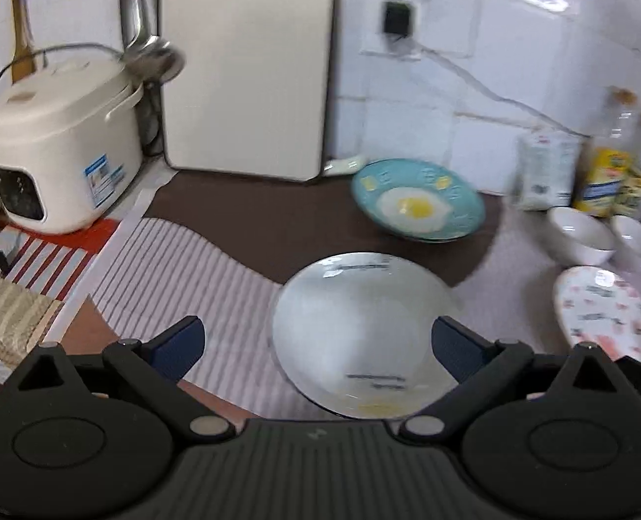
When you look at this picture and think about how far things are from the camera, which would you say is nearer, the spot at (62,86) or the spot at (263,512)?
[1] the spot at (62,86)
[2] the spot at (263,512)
2
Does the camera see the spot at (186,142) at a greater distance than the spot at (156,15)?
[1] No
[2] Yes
2
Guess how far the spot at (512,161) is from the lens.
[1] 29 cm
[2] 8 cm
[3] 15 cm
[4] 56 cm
4
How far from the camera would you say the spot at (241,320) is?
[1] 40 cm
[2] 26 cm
1
